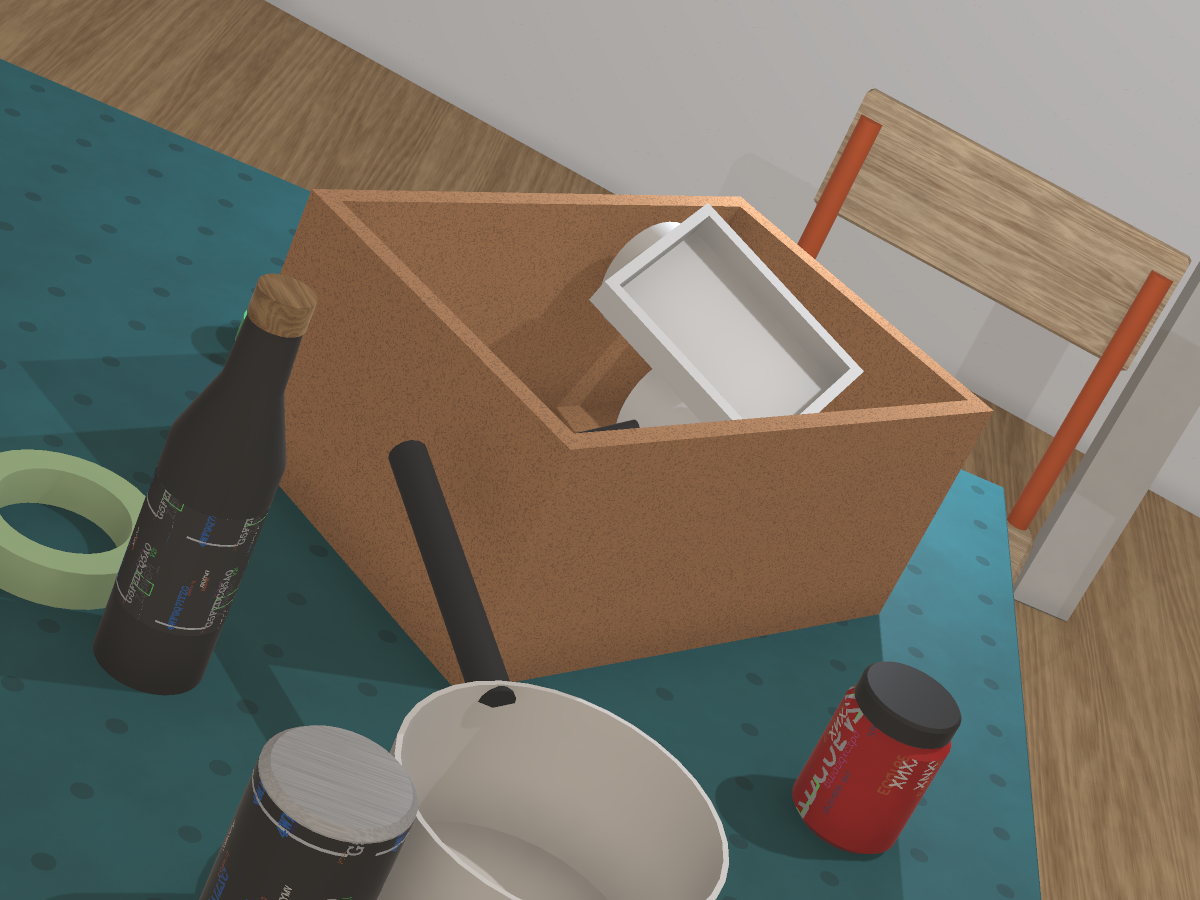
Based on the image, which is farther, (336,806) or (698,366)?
(698,366)

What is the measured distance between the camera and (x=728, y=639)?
1444mm

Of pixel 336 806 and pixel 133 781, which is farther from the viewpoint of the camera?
pixel 133 781

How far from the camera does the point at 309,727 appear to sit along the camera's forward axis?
102.6 centimetres

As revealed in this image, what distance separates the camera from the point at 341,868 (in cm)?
98.7

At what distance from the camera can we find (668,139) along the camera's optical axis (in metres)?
4.336

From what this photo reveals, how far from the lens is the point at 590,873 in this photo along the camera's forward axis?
118.5 centimetres

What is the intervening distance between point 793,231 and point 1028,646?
109.3 cm

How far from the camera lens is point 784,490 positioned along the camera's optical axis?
1.373 m

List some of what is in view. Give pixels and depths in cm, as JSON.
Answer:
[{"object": "bottle", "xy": [206, 504], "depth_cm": 112.3}]

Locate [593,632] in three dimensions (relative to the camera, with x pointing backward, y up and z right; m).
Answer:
(-1.337, -0.107, -0.004)

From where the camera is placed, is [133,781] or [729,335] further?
[729,335]

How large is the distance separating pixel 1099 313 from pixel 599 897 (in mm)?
1638

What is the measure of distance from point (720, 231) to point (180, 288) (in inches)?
14.53

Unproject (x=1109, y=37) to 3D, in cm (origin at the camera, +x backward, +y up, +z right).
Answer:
(-398.5, 71.8, 88.7)

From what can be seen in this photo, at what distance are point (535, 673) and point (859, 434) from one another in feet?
0.810

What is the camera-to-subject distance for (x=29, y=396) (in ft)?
4.482

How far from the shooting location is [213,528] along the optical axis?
44.49 inches
